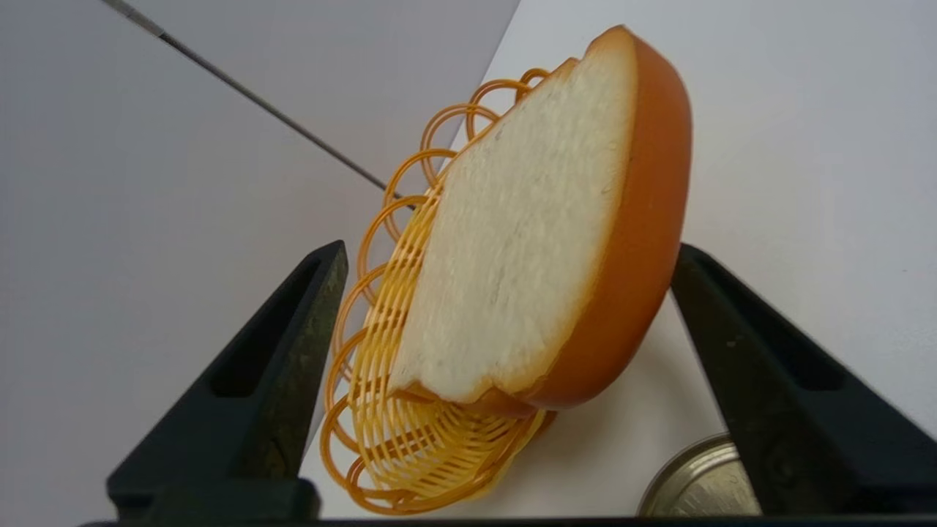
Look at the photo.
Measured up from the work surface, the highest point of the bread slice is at 9.6 cm.
